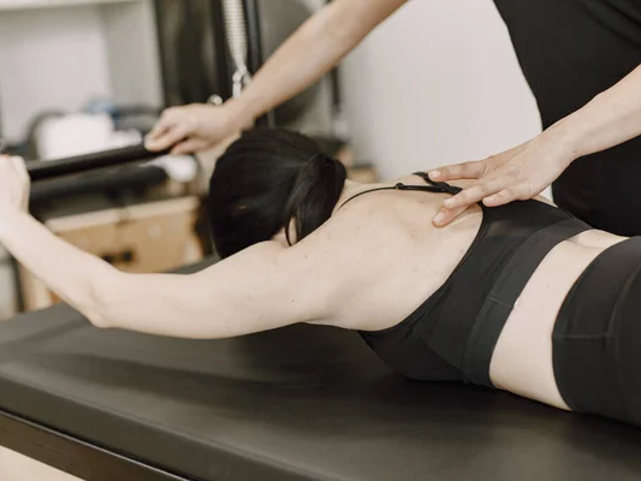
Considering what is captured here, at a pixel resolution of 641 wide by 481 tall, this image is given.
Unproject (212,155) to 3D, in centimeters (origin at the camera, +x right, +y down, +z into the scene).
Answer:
(-28, -22, 248)

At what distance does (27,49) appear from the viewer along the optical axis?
160 inches

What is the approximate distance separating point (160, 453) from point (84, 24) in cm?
320

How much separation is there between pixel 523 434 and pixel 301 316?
1.13 ft

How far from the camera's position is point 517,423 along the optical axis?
1.34 m

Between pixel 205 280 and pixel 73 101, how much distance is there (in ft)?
10.0

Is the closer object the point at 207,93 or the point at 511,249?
the point at 511,249

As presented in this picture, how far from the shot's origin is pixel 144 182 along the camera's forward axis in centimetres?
354

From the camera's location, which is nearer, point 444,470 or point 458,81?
point 444,470

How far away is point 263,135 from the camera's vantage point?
1.57 metres

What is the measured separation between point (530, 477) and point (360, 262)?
375 mm

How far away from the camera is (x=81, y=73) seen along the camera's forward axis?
425 centimetres

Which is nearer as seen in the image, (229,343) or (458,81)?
(229,343)

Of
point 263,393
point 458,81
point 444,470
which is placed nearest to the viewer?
point 444,470

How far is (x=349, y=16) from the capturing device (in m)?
2.04

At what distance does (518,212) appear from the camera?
1.42 meters

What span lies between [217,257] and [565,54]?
987mm

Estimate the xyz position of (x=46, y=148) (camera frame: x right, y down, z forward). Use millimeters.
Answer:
(-1040, -349, 3623)

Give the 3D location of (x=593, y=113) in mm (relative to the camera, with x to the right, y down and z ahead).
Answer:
(387, -180, 1365)

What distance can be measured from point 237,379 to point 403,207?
1.35 ft

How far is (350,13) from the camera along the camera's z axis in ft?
6.67

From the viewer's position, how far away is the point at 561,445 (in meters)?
1.25

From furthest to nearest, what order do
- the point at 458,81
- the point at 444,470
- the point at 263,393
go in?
the point at 458,81 > the point at 263,393 > the point at 444,470
